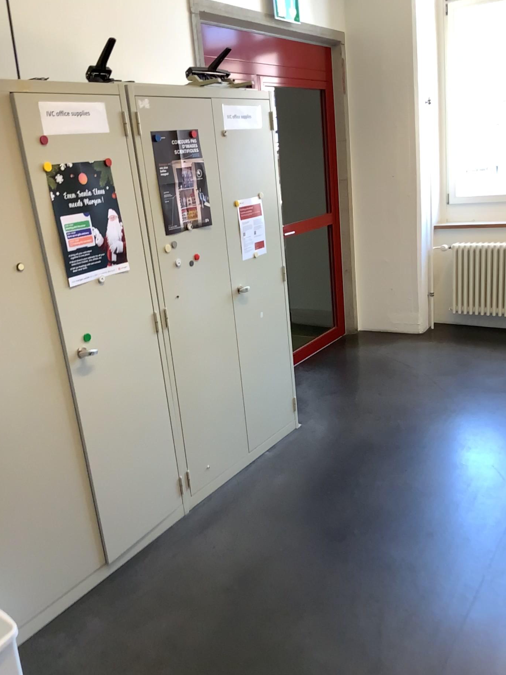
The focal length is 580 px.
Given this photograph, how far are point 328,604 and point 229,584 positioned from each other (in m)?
0.39

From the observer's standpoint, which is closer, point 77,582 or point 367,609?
point 367,609

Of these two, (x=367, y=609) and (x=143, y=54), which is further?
(x=143, y=54)

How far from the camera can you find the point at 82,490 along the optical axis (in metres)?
2.29

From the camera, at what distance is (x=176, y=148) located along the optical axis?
252 cm

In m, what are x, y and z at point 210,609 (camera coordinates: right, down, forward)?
(-0.16, 1.00, 2.16)

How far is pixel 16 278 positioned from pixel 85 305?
0.30 m

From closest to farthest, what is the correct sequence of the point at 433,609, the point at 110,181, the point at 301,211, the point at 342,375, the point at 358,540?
the point at 433,609, the point at 110,181, the point at 358,540, the point at 342,375, the point at 301,211

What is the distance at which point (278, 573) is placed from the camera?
2302 mm

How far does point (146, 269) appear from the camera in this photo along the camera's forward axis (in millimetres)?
2440

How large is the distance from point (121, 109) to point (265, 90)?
103 cm

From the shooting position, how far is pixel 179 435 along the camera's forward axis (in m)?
2.73

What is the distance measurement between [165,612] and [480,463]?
170 centimetres

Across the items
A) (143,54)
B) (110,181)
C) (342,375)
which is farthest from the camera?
(342,375)

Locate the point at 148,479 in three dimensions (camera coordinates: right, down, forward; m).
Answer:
(-0.46, 0.63, 2.59)

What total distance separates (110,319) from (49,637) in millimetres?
1172

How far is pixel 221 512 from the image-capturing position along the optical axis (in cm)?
274

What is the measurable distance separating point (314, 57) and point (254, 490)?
3.28 m

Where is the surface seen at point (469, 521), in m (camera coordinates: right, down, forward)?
(0.92, 0.78, 2.50)

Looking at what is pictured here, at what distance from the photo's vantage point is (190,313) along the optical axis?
272 centimetres

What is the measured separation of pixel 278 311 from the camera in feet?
10.8

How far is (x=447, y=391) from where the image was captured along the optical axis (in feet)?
12.6
